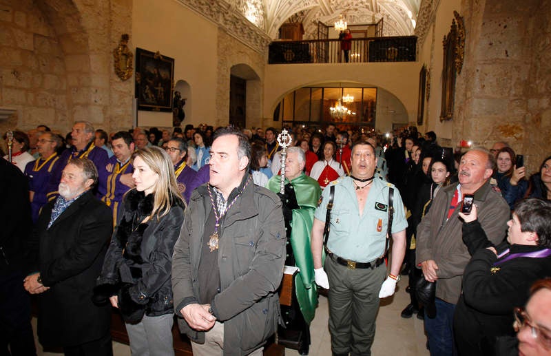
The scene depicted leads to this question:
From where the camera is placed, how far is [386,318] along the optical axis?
393 cm

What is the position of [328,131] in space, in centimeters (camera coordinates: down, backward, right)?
(-149, -1109, 170)

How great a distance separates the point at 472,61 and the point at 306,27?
727 inches

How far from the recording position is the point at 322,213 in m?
2.79

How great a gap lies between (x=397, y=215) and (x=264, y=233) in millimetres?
1266

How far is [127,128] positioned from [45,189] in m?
4.77

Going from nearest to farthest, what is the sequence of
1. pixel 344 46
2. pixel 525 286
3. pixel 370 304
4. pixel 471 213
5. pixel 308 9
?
pixel 525 286 < pixel 471 213 < pixel 370 304 < pixel 344 46 < pixel 308 9

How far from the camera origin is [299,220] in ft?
10.9

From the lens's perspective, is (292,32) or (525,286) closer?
(525,286)

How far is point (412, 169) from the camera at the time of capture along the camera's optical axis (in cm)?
548

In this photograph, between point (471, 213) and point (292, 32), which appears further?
point (292, 32)

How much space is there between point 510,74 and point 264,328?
521 centimetres

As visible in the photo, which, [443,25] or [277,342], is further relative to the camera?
[443,25]

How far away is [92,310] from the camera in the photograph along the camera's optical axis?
99.2 inches

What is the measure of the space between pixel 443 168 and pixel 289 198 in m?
1.69

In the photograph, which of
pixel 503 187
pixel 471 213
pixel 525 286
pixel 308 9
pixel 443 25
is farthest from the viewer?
pixel 308 9

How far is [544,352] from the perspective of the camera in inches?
46.4

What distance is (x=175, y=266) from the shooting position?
204 centimetres

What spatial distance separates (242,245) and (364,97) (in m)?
21.2

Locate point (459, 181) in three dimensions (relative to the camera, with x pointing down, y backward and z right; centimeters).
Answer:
(3, -261, 140)

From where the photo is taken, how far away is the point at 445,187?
2.76 metres

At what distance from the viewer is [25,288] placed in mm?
2662

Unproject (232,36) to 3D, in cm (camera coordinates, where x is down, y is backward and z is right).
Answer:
(-582, -1416, -177)
